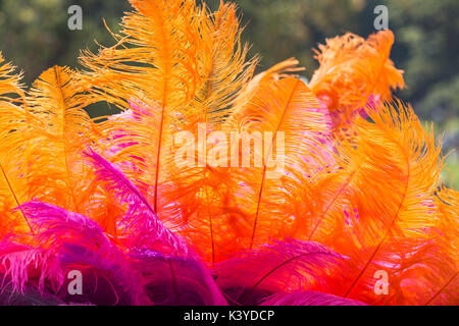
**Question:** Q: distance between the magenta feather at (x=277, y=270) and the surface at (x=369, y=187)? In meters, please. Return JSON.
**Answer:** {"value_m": 0.23}

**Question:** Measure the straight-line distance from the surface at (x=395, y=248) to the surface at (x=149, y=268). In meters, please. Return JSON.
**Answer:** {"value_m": 0.45}

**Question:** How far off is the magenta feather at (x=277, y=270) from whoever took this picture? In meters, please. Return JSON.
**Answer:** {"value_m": 1.31}

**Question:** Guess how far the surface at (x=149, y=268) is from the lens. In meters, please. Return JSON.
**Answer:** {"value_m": 1.25}

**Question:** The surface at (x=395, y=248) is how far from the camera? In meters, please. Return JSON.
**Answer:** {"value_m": 1.33}

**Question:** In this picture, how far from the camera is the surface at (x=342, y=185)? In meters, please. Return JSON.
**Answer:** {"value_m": 1.37}

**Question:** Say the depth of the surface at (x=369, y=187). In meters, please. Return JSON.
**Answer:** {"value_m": 1.33}

